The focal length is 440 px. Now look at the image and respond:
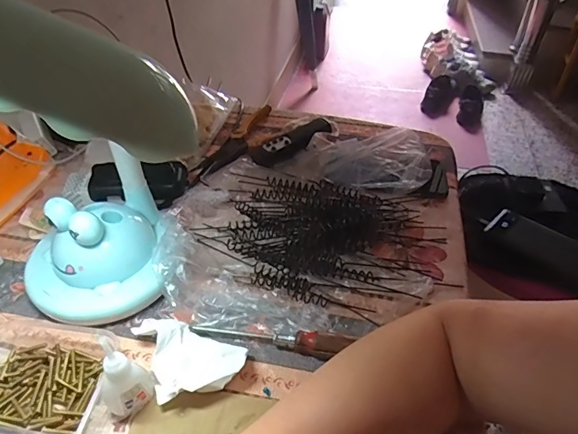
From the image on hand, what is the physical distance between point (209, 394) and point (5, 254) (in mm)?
288

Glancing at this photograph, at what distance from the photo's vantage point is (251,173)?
0.558 metres

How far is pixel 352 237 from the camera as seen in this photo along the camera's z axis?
476 millimetres

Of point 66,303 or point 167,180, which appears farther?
point 167,180

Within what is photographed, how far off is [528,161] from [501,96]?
70.0 centimetres

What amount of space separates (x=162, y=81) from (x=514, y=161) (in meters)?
2.113

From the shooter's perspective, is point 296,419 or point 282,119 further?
point 282,119

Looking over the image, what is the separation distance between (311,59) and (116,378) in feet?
8.164

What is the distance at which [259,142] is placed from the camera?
0.600m

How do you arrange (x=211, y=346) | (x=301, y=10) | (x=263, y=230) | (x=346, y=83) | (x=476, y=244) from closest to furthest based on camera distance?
1. (x=211, y=346)
2. (x=263, y=230)
3. (x=476, y=244)
4. (x=301, y=10)
5. (x=346, y=83)

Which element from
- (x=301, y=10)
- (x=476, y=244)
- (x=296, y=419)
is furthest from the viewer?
(x=301, y=10)

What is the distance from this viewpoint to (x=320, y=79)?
269.2 cm

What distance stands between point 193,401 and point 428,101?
2.254m

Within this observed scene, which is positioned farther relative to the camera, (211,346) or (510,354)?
(211,346)

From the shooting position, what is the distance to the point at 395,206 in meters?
0.513

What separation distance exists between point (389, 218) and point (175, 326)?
0.861ft

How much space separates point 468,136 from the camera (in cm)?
218.6

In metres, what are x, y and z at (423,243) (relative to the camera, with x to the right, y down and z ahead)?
(0.147, 0.029, 0.482)

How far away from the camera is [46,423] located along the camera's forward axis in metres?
0.330

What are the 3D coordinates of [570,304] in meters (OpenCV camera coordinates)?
(0.179, 0.056, 0.280)

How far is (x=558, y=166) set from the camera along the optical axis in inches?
79.51

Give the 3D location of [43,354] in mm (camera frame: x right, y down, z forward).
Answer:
(-207, 116, 372)

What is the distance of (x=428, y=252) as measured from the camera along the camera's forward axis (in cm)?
47.6
